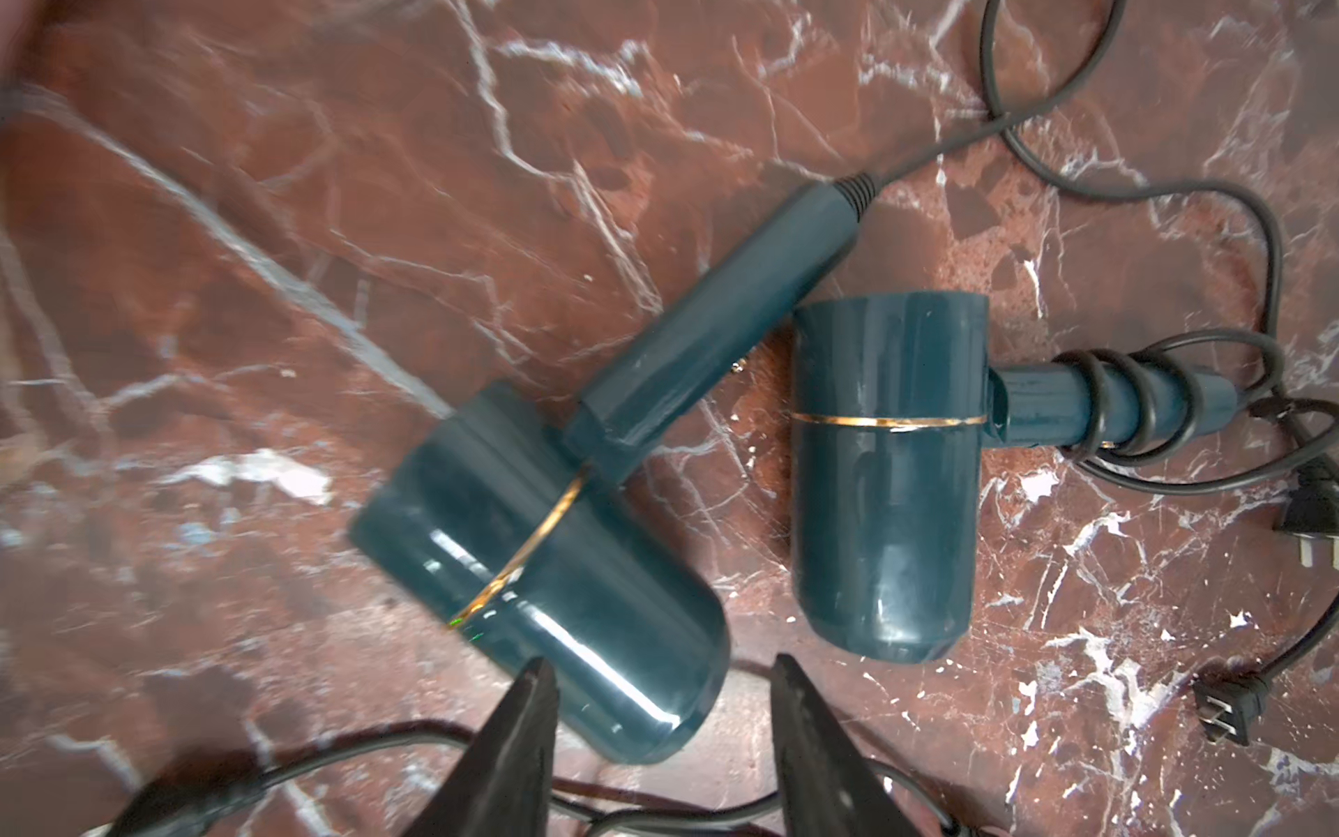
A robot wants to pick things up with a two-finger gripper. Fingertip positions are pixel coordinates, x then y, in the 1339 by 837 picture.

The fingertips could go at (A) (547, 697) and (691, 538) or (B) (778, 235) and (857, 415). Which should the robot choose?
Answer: A

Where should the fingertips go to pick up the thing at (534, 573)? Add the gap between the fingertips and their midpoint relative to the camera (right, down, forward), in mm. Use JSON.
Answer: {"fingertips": [[561, 356], [666, 478]], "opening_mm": 58, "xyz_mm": [-19, 1, 174]}

